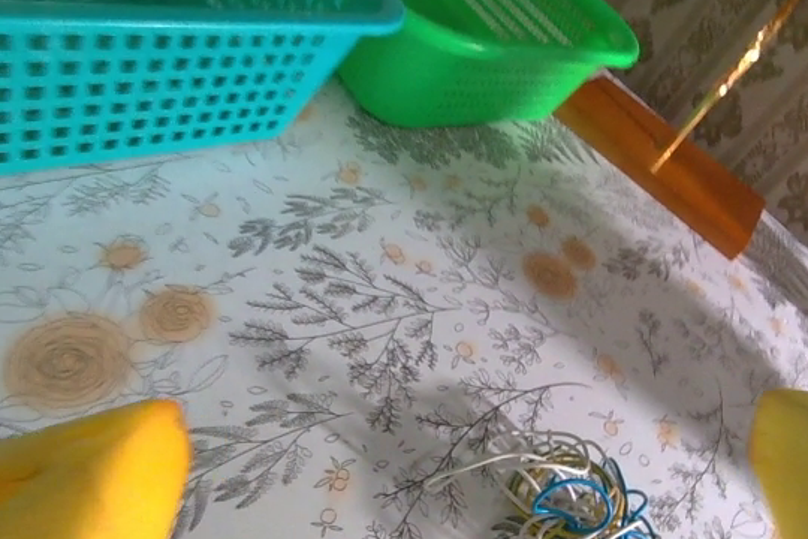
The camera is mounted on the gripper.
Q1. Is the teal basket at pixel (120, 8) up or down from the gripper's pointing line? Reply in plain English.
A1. Go up.

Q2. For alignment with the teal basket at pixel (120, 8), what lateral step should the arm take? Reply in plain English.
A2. It comes to 12.0 centimeters to the left.

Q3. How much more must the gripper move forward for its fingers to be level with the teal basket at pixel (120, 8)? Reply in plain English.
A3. Approx. 14.3 centimeters.

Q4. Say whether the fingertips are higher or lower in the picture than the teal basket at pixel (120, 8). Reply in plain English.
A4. The fingertips are lower in the picture.

